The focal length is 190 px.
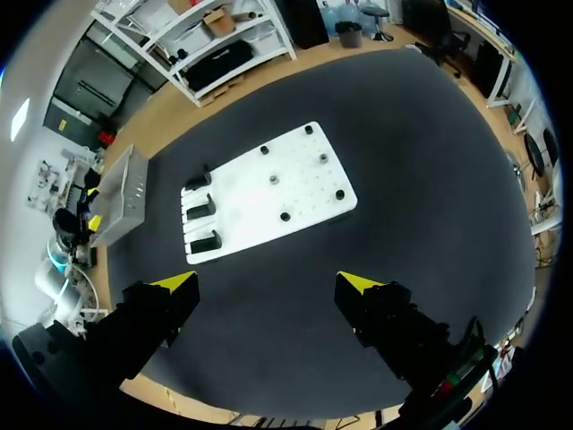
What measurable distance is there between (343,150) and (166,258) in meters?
0.391

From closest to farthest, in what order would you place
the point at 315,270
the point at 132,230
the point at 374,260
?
1. the point at 374,260
2. the point at 315,270
3. the point at 132,230

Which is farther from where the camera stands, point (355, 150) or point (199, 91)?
point (199, 91)

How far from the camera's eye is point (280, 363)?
0.215 metres

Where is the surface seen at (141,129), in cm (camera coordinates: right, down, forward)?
(-212.1, -127.1, 227.5)

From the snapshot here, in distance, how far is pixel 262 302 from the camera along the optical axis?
25.2 centimetres

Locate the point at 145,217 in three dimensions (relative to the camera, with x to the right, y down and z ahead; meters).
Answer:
(-0.335, 0.021, 0.413)

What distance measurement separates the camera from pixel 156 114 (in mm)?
2184

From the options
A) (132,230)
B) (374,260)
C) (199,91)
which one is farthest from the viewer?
(199,91)

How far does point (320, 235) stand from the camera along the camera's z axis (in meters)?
0.247

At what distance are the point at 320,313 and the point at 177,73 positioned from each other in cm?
222.6

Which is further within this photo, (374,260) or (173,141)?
(173,141)

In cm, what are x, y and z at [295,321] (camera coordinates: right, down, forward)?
(3.0, 15.4, 22.8)

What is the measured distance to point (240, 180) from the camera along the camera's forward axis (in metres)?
0.312

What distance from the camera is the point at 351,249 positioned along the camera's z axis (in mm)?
227

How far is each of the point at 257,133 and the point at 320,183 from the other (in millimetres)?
162

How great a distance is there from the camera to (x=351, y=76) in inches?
11.60

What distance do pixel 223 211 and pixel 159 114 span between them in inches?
108.76

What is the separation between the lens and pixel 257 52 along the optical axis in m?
1.376

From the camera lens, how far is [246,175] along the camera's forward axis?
12.21 inches

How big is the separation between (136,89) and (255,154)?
3.995m

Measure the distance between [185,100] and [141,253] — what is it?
2.277 meters

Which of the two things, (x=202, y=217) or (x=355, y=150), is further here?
(x=202, y=217)
